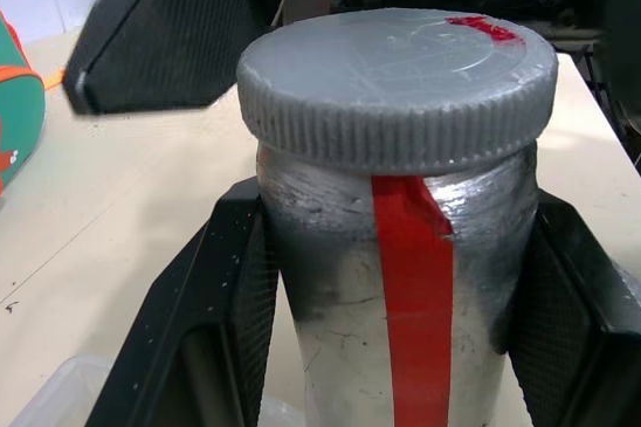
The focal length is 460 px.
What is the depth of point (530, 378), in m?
0.073
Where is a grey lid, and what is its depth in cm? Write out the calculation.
Position in the image: (390, 91)
Endpoints: (239, 91), (553, 91)
Size in pixels = 553 - 239 = 314 px
True size ~ 4.4 cm
Distance from the camera = focal length * true size / size in pixels = 460 * 4.4 / 314 = 6.4 cm
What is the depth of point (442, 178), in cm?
6.0
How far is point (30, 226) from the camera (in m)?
0.329
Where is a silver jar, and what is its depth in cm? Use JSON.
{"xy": [432, 101], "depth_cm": 5.7}
